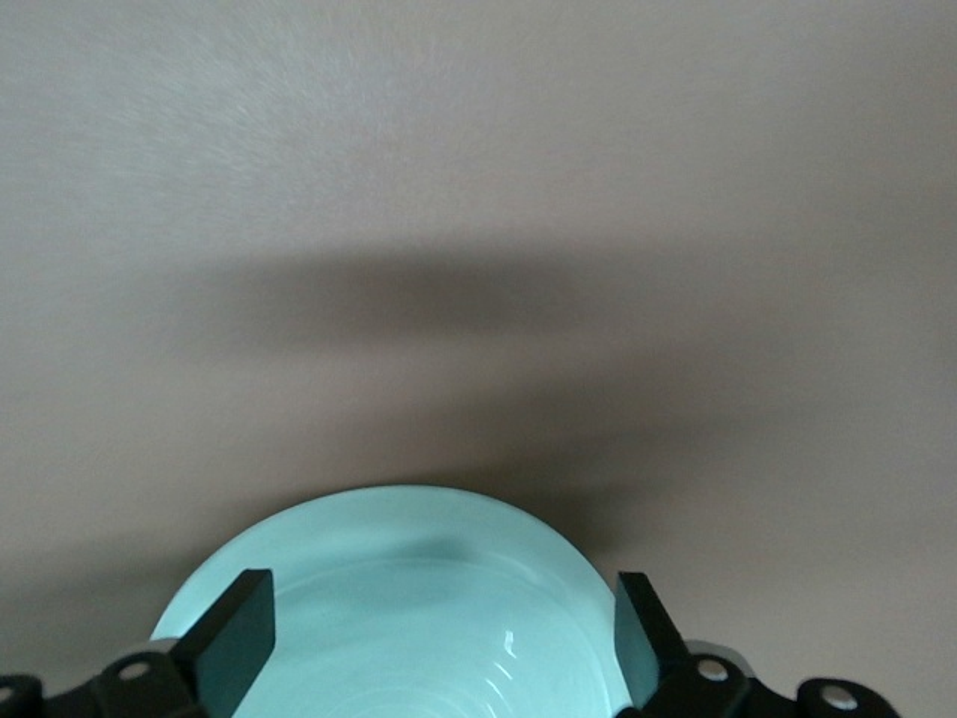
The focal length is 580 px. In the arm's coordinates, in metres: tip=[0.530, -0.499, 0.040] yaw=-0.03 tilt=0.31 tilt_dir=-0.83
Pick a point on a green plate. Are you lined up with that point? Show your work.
Green plate: pixel (432, 599)
Spot straight below the gripper: (433, 534)
Offset right in the picture: about -0.002 m
Offset up in the picture: about -0.023 m
Picture right, in the arm's axes = (cos(yaw), sin(yaw)) = (cos(-0.03), sin(-0.03)) = (1.000, -0.030)
Picture up, in the arm's axes = (-sin(yaw), cos(yaw)) = (0.030, 1.000)
Move = offset right * picture right + offset up * picture up = -0.002 * (1.000, -0.030) + (-0.023) * (0.030, 1.000) = (-0.003, -0.023) m
New position = tip + move = (0.530, -0.499) + (-0.003, -0.023) = (0.527, -0.522) m
Distance to move = sqrt((-0.003)^2 + (-0.023)^2) = 0.023 m
Lined up (within 0.02 m)? 0.023 >= 0.02, so no
